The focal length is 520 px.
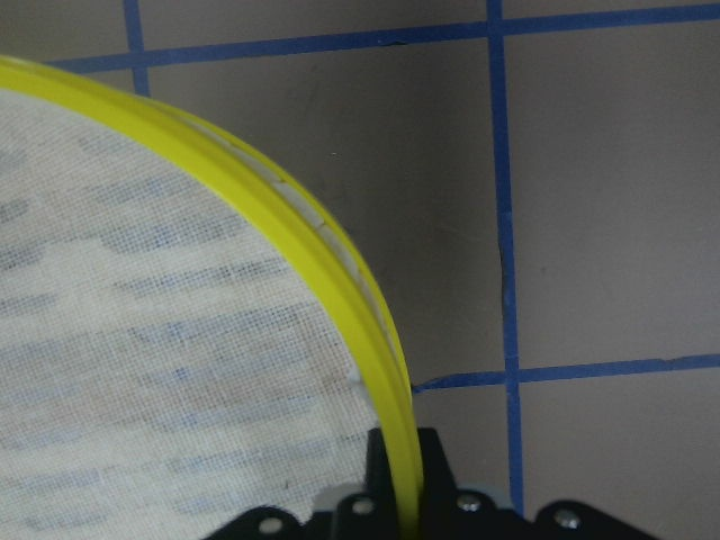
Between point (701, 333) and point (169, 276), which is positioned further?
point (701, 333)

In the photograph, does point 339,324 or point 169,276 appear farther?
point 169,276

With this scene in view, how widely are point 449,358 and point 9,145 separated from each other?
29.9cm

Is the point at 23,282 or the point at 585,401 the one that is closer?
the point at 23,282

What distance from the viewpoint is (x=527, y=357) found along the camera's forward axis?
0.372 meters

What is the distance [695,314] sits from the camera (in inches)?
14.41

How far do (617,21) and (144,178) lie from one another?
329 millimetres

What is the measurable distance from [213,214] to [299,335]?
41 mm

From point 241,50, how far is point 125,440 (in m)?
0.270

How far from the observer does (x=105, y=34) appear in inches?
13.41

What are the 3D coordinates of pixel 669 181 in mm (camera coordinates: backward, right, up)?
(-352, 206, 58)

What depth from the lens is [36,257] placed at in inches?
5.75

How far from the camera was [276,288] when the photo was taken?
0.143 meters

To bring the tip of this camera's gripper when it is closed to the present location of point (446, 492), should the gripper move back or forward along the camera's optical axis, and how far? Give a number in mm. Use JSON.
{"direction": "back", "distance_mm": 41}

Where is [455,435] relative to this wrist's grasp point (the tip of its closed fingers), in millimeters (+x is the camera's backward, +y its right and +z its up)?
(-224, 54, -65)

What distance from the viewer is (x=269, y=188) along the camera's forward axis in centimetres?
11.1

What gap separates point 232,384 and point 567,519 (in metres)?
0.094

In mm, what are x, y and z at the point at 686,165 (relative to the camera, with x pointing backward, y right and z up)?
(-351, 217, 68)

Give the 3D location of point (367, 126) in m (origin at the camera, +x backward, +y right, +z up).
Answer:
(-0.350, 0.000, 0.094)

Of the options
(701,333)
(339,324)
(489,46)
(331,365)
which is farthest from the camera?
(701,333)

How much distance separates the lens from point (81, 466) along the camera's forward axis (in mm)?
157

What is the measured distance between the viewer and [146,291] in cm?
14.7

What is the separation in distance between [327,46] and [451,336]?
0.705 ft

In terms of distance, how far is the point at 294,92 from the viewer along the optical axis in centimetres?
34.6

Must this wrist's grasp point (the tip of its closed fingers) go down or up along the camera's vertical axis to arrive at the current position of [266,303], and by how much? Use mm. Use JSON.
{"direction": "up", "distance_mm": 50}

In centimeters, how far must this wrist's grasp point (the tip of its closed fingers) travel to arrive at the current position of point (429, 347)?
21.5

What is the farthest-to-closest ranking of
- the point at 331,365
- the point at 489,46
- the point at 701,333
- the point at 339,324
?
the point at 701,333 > the point at 489,46 > the point at 331,365 > the point at 339,324
